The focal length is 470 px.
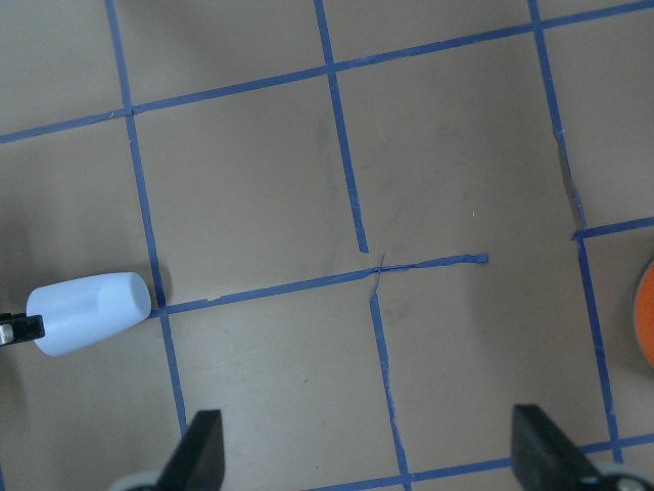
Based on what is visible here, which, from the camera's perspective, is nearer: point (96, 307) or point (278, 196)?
point (96, 307)

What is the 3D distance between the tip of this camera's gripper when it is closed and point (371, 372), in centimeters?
39.4

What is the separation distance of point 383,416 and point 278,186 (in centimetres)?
29.0

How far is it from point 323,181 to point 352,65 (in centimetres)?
13.8

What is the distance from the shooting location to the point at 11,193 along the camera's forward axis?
1.871 feet

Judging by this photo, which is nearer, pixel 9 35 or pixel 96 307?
pixel 96 307

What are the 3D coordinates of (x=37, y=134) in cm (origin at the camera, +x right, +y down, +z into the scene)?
(-35.0, -13.6, 56.9)

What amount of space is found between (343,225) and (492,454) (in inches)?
12.13

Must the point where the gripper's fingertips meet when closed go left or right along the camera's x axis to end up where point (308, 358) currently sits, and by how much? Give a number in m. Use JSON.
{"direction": "left", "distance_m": 0.036}

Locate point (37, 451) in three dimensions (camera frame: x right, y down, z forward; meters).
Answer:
(-0.349, 0.245, 0.565)

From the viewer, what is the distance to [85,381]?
22.15 inches

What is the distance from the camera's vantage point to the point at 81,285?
50.6 centimetres

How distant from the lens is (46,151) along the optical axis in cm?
56.8

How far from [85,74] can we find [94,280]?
0.25 metres

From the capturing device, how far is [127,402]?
0.56 m

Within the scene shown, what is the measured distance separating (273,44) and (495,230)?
0.33m

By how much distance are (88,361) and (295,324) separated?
0.25m

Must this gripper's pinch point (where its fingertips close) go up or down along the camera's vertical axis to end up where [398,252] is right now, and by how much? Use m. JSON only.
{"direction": "up", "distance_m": 0.052}

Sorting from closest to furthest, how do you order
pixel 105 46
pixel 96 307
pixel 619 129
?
pixel 96 307
pixel 619 129
pixel 105 46

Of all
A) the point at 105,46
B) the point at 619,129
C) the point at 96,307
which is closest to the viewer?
the point at 96,307

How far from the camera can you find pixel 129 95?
1.848ft

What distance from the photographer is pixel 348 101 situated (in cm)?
54.8

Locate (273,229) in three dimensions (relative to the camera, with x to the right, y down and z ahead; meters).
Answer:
(-0.064, -0.020, 0.552)

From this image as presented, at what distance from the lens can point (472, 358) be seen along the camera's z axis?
0.54 metres

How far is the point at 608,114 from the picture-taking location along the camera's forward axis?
0.53 m

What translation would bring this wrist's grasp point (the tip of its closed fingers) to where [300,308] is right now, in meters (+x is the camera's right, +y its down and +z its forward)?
(-0.044, 0.013, 0.388)

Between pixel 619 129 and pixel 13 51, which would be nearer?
pixel 619 129
